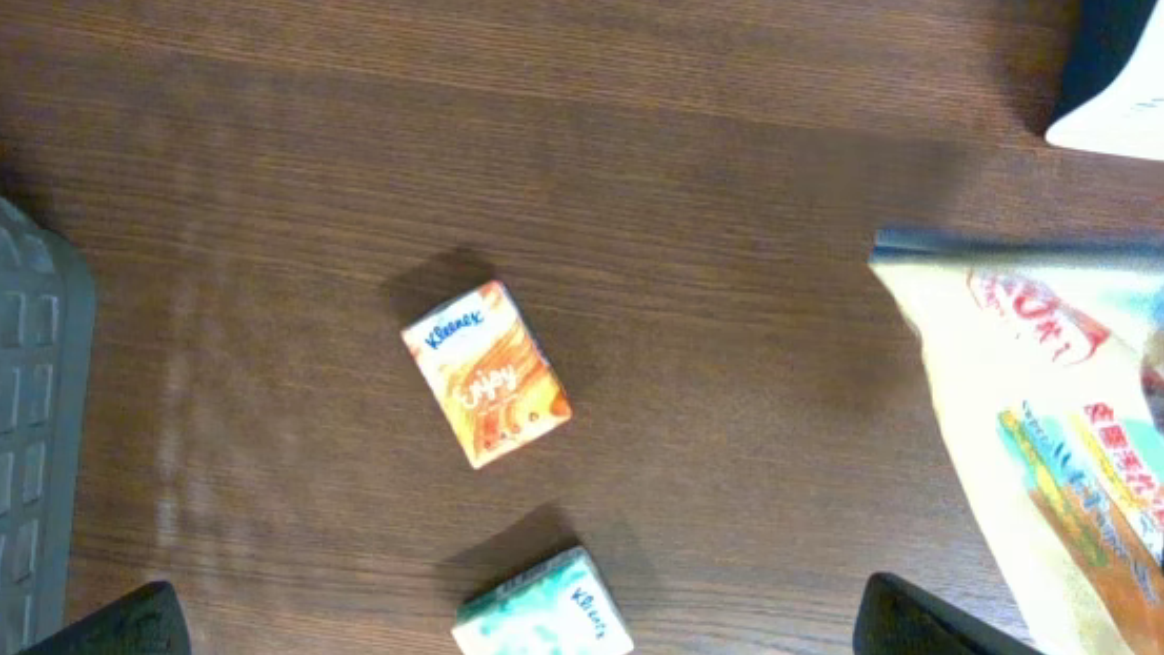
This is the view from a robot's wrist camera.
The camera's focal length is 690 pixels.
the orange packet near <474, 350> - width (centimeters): 5
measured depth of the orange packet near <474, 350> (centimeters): 32
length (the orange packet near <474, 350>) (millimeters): 76
